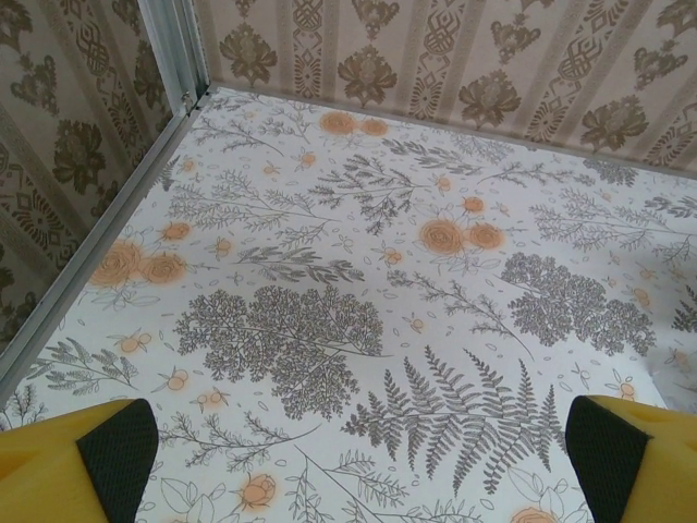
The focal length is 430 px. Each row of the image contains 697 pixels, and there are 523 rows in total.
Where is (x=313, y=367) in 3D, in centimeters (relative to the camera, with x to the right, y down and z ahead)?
(-2.9, 7.7, 31.0)

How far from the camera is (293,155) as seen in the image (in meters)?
0.44

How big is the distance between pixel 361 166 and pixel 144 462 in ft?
1.23

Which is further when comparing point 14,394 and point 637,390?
point 637,390

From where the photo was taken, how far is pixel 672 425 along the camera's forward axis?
73mm

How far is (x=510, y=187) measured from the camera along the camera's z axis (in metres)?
0.43

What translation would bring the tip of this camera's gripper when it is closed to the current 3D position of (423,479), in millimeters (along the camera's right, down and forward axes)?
(44, 106, 179)

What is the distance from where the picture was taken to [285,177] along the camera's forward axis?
417mm

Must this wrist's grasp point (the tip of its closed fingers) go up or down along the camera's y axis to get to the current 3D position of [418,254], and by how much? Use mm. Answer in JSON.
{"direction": "up", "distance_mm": 41}

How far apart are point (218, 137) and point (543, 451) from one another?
0.41 m

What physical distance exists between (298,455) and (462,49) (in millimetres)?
413

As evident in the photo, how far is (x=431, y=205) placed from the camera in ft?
1.34

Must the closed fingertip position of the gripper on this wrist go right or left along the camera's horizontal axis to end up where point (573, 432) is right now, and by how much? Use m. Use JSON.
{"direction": "right", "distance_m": 0.046}

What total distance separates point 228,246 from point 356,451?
19.6 centimetres

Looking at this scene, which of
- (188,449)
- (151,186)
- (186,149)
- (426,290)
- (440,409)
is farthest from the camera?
(186,149)

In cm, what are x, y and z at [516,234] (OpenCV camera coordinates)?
(15.4, -2.6, 39.7)

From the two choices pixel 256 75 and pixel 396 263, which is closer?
pixel 396 263

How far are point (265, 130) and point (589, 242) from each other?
13.61 inches

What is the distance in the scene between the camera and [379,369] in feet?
1.03

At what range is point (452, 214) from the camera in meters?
0.41

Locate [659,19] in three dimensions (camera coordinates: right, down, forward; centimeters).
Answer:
(27.9, -22.1, 38.2)

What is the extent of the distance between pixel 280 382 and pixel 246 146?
9.99 inches

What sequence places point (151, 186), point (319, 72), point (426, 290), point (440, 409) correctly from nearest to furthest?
point (440, 409), point (426, 290), point (151, 186), point (319, 72)

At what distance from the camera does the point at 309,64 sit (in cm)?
48.8

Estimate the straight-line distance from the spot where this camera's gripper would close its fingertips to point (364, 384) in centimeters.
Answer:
21.9

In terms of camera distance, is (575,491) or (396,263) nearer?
(575,491)

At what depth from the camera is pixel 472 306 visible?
34.9 centimetres
